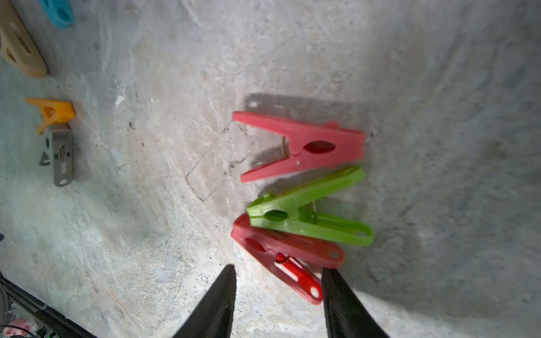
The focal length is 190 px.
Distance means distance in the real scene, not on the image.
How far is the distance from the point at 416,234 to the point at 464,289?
28mm

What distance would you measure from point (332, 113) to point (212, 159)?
0.070 metres

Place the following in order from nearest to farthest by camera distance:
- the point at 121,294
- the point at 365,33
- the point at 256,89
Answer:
the point at 365,33, the point at 256,89, the point at 121,294

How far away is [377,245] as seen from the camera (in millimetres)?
87

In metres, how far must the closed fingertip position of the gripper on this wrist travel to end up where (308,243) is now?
0.024

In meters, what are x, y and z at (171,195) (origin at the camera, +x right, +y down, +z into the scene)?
(-0.070, 0.018, 0.132)

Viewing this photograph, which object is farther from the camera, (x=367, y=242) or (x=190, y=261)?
(x=190, y=261)

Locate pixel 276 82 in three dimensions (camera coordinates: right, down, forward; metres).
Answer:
(0.002, -0.036, 0.085)

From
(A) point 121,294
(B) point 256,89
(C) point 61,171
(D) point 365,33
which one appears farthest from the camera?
(A) point 121,294

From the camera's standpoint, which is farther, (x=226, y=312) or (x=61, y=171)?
(x=61, y=171)

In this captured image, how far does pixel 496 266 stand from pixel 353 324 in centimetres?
6.1

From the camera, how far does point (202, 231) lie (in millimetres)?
129

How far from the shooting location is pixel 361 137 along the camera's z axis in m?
0.069

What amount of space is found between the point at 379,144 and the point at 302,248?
5.4 cm

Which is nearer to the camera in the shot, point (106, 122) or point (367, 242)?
point (367, 242)

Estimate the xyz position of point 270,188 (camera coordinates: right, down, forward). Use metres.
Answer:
(-0.001, 0.010, 0.100)

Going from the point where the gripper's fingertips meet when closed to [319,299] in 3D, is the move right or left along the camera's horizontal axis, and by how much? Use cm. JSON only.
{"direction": "right", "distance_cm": 2.2}

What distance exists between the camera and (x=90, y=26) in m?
0.120

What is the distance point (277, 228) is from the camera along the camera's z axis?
0.090 metres

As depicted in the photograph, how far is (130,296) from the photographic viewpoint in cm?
19.5

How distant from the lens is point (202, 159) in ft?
0.371

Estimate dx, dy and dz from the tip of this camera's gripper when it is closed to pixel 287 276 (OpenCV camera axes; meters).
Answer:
(0.007, 0.001, 0.002)

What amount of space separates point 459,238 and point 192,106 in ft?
0.444

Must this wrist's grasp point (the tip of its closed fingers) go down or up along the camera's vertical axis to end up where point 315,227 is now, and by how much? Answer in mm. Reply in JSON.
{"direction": "up", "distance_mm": 25}

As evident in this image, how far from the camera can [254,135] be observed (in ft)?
0.315

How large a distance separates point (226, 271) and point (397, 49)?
0.108m

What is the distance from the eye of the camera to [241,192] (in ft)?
0.355
